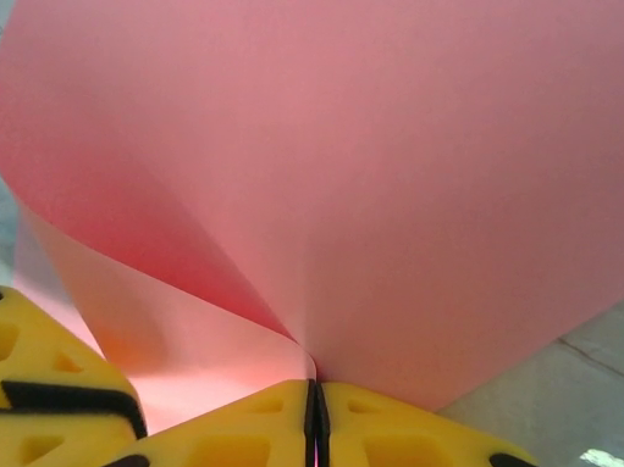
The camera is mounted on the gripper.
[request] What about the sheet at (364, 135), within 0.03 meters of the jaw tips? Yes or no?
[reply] No
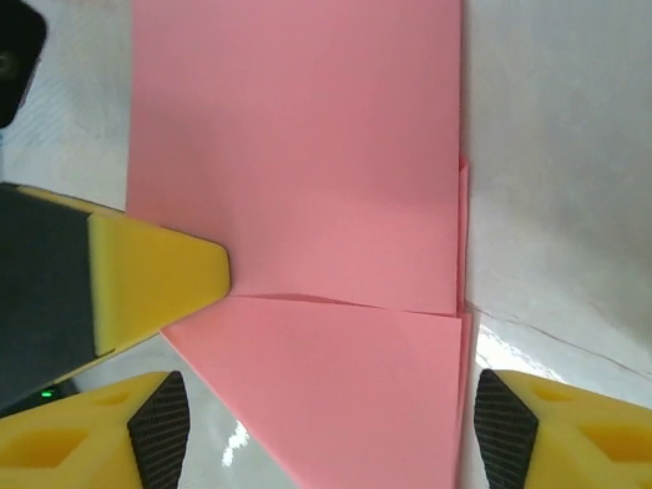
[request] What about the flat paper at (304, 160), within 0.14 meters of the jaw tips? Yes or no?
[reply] Yes
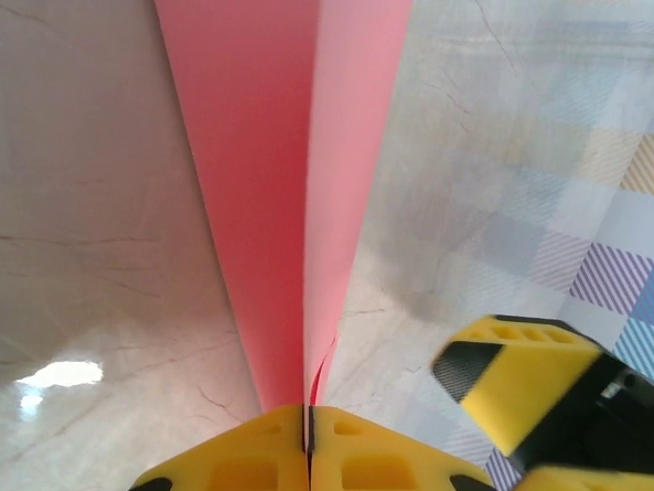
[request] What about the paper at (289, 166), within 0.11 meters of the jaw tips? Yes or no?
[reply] Yes
